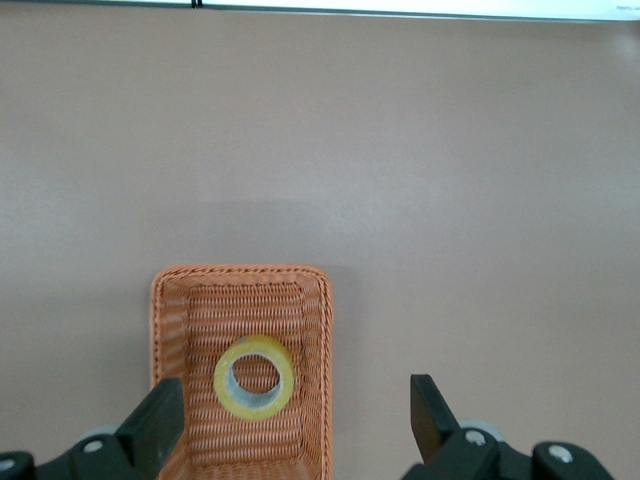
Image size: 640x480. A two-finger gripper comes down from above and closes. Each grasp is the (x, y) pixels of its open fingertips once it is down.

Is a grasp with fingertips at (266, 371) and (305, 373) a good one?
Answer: Yes

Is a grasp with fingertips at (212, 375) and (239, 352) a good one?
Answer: No

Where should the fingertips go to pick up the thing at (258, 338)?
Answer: [[211, 363], [239, 369]]

